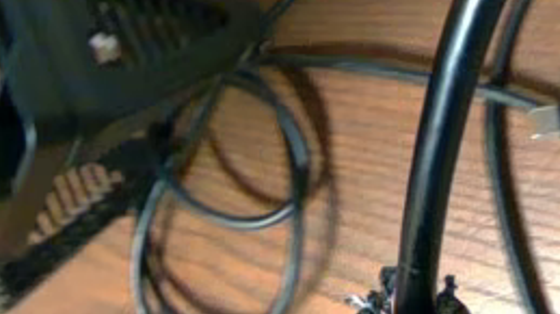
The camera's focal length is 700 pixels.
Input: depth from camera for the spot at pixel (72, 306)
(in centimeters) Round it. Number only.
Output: 33
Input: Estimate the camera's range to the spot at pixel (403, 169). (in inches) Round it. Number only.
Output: 9
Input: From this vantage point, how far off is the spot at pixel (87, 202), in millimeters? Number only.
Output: 262
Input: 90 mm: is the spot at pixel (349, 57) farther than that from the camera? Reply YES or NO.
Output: YES.
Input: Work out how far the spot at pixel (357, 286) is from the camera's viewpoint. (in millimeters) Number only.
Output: 233
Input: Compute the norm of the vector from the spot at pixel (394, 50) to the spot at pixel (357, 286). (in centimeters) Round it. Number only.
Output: 8
